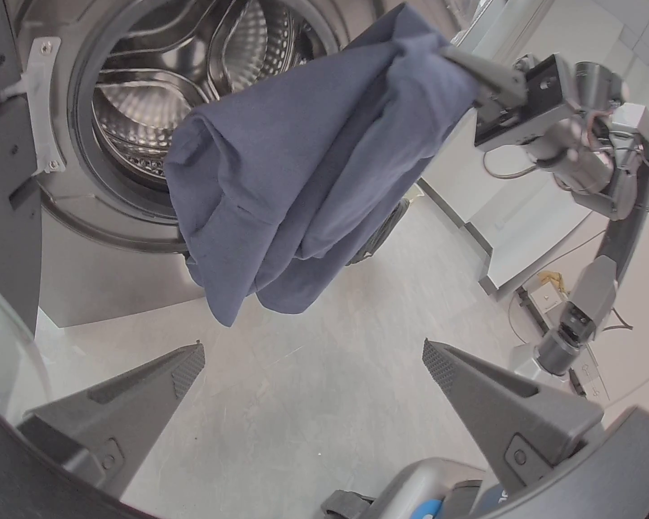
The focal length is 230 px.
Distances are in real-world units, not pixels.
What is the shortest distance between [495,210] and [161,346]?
2875mm

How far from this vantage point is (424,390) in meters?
0.761

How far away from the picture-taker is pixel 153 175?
0.282 meters

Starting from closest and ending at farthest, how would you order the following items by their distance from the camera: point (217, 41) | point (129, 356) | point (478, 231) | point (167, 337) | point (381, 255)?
point (217, 41) < point (129, 356) < point (167, 337) < point (381, 255) < point (478, 231)

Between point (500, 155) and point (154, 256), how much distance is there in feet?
8.792

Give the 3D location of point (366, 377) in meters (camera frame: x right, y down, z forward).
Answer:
(0.128, 0.360, 0.681)

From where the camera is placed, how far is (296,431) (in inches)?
19.22

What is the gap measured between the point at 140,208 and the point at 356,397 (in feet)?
2.221

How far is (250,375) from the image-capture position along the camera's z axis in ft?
1.693

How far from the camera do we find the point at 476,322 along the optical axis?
4.201ft

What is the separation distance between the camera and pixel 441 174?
225.9cm

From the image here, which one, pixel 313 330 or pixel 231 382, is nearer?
pixel 231 382

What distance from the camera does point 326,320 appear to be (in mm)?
732

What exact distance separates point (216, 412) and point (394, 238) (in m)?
1.183

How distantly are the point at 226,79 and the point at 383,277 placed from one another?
0.924 m

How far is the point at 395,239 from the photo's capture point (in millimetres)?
1323

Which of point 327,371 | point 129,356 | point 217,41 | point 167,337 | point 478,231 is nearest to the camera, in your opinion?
point 217,41

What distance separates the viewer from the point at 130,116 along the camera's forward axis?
0.321 meters

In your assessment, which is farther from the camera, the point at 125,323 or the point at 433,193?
the point at 433,193

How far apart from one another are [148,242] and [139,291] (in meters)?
0.147

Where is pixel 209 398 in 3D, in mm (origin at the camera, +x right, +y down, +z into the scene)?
(-239, 307, 436)

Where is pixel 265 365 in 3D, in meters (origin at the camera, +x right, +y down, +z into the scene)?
(-0.143, 0.265, 0.551)

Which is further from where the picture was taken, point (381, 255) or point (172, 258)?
point (381, 255)
